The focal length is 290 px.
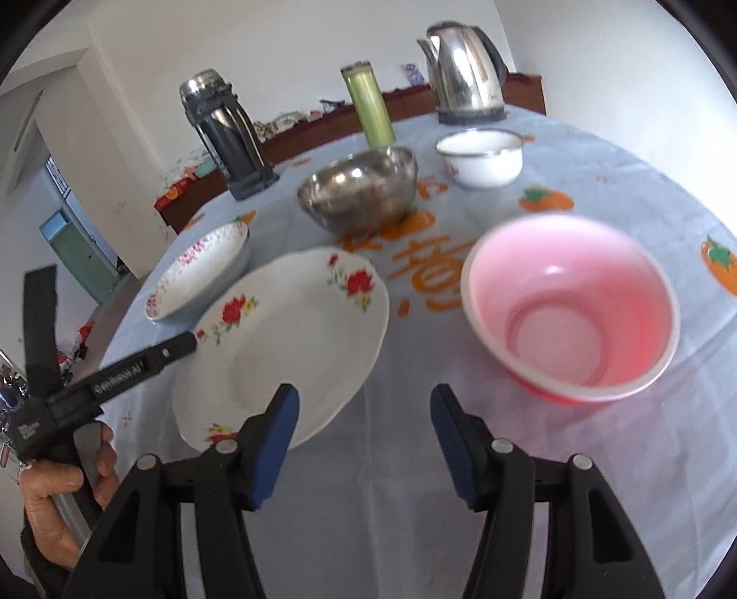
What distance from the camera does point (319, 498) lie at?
0.409 ft

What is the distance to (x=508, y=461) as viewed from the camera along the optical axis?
63 mm

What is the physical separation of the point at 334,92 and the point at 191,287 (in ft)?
7.998

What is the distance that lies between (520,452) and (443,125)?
2.131 ft

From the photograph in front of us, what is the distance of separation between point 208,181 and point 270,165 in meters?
2.026

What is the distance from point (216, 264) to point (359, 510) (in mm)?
357

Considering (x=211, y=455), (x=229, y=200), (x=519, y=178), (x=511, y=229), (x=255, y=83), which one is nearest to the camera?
(x=211, y=455)

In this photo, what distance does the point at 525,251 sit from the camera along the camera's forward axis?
15.0 centimetres

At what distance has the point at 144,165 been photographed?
2.153m

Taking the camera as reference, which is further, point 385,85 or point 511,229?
point 385,85

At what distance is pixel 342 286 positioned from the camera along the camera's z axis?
211 mm

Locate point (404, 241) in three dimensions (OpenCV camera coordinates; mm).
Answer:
(32, -52, 257)

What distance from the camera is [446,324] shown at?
0.583ft

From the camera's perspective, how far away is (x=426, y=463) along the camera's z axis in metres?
0.123

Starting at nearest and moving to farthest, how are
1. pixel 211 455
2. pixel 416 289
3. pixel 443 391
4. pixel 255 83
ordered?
1. pixel 211 455
2. pixel 443 391
3. pixel 416 289
4. pixel 255 83

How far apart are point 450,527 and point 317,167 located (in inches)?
24.40

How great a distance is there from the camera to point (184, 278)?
36.1 centimetres

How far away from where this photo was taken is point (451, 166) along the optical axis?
0.919ft

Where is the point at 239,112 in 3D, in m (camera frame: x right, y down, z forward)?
(-0.261, -0.392, 0.463)

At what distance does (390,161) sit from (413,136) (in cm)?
30.5

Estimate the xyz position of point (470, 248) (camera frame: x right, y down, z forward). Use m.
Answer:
(0.082, -0.042, 0.222)

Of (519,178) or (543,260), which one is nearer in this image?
(543,260)
